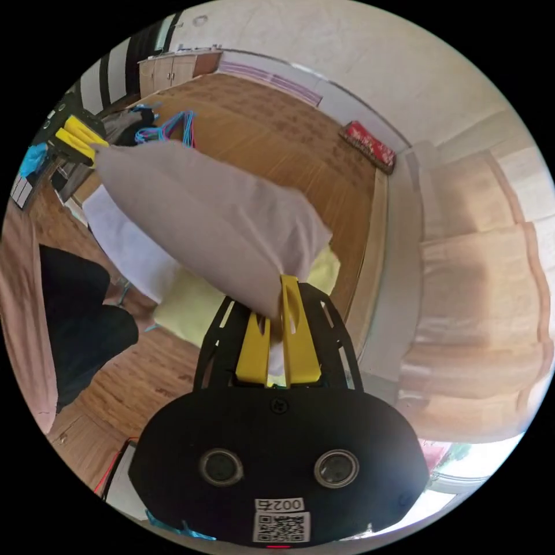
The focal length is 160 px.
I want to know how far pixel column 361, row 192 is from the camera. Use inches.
40.5 inches

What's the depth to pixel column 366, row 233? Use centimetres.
94.8 centimetres

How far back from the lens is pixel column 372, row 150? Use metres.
1.122 metres

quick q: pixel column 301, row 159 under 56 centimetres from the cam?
Nope

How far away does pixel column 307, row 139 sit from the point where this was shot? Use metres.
0.948 metres

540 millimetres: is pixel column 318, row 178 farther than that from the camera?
Yep

